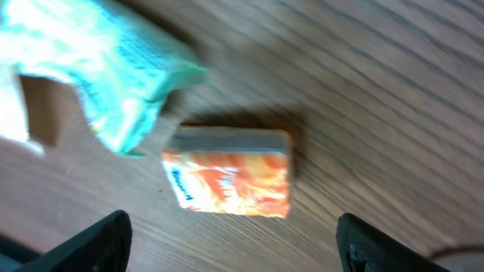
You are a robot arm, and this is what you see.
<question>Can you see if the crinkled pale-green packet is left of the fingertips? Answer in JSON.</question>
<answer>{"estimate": true}</answer>
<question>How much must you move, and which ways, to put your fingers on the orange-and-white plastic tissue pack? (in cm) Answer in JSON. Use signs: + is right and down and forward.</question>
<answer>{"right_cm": -0.7, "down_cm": -0.1, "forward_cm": 4.5}</answer>
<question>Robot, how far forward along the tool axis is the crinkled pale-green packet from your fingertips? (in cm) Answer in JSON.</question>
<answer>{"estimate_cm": 5.3}</answer>
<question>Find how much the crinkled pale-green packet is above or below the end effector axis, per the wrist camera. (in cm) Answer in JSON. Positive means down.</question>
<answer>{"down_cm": -6.3}</answer>
